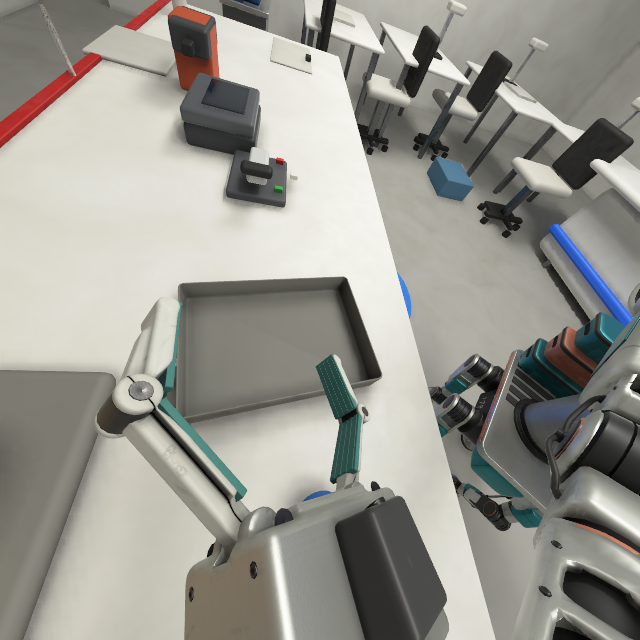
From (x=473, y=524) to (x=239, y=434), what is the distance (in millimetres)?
1318

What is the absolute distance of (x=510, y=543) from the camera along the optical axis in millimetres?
1098

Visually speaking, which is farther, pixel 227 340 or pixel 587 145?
pixel 587 145

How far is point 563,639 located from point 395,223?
2306mm

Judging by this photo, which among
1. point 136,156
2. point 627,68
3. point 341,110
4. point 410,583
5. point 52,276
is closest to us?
point 410,583

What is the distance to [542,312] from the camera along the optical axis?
6.593 feet

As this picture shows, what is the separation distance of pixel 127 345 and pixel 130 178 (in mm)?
465

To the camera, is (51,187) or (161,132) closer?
(51,187)

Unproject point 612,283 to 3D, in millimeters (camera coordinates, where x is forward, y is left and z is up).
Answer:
(1861, -2246, 280)

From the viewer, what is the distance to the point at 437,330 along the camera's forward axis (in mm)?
1629

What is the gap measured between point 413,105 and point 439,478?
5.22 meters

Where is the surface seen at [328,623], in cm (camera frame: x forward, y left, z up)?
(7.8, -0.3, -9.8)

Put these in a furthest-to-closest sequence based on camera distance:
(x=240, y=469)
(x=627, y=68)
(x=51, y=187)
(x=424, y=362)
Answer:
1. (x=627, y=68)
2. (x=424, y=362)
3. (x=51, y=187)
4. (x=240, y=469)

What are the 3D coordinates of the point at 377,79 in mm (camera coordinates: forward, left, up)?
(2345, -556, 2327)

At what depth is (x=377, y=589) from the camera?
0.275ft

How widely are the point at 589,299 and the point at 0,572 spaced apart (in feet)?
10.18

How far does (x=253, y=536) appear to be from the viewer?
89mm

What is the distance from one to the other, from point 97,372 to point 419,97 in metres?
5.29

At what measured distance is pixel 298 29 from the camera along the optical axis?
10.257 feet

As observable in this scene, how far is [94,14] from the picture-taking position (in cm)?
272.8

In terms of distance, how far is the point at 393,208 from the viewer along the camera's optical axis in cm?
224.3

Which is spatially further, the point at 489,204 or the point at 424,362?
the point at 489,204

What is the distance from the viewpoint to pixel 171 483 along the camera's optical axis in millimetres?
98
